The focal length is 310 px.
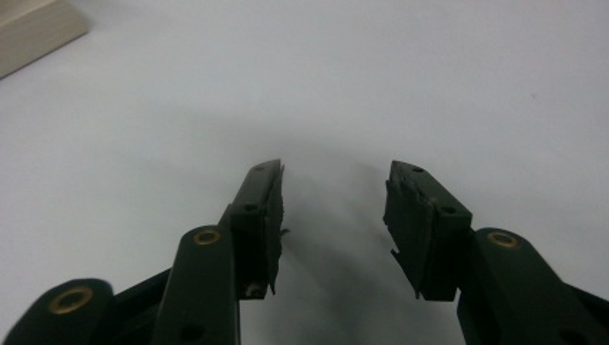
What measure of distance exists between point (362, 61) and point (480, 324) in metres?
0.16

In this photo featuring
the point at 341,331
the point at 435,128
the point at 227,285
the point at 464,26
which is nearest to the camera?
the point at 227,285

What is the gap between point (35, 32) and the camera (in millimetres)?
182

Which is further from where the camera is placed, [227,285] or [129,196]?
[129,196]

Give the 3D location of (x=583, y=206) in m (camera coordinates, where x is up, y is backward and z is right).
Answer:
(-0.017, -0.152, 0.137)

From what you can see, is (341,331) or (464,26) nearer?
(341,331)

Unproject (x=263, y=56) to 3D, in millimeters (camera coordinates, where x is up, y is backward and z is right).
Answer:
(70, -188, -24)

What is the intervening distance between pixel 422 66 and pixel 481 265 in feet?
0.50

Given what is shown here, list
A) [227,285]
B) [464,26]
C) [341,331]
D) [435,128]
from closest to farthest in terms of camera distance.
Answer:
1. [227,285]
2. [341,331]
3. [435,128]
4. [464,26]

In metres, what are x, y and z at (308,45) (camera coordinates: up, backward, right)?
(0.079, -0.195, 0.003)

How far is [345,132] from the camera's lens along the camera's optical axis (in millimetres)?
168

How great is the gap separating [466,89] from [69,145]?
222 mm

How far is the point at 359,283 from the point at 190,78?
0.481ft

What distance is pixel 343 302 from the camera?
0.444ft

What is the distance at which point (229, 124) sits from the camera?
0.17m

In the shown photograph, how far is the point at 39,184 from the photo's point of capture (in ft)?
0.51

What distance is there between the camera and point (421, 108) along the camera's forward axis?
0.574 ft

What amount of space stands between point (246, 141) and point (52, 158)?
102 millimetres

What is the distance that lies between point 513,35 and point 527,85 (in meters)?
0.04

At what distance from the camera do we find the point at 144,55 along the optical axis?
191mm

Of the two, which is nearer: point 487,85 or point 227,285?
point 227,285

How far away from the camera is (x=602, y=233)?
14.6 centimetres

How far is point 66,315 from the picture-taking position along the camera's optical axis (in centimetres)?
5.2
